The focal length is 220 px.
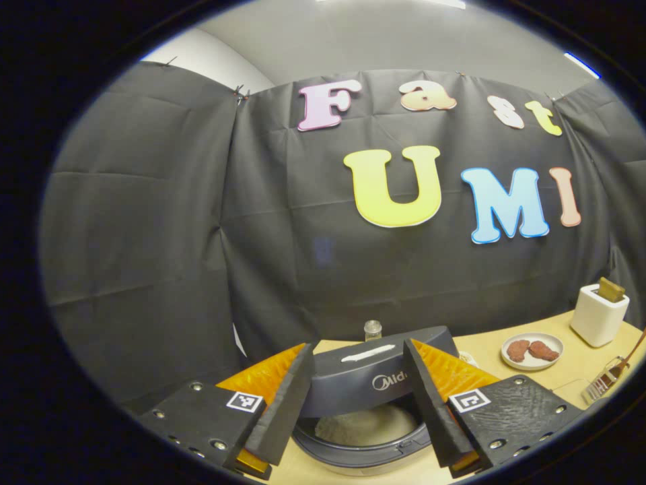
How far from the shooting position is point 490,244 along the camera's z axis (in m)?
0.61

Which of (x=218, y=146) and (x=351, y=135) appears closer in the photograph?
(x=351, y=135)

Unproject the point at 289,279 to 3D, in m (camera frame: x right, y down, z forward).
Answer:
(-0.134, 0.162, 0.813)

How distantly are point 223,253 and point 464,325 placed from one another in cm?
106.6

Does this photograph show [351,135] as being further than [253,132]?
No

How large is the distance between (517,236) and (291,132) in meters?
1.09

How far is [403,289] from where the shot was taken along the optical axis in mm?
702

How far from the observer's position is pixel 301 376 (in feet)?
0.38

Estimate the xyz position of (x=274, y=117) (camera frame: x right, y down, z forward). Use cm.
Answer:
(-27.9, -71.3, 90.8)

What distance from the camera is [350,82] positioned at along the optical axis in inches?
31.85

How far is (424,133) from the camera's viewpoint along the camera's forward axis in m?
0.68

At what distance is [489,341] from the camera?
52.7 cm

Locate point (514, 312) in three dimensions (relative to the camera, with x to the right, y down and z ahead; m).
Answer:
(0.769, 0.338, 0.574)

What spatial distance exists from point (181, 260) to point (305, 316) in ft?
1.80

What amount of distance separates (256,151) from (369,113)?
1.810ft

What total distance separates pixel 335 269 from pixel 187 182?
2.425 feet

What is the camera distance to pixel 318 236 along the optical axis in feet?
2.56

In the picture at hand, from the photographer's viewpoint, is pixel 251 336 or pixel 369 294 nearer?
pixel 369 294

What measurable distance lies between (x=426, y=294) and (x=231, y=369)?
2.910ft

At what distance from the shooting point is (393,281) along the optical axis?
0.71 m

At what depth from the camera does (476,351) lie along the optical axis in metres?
0.50
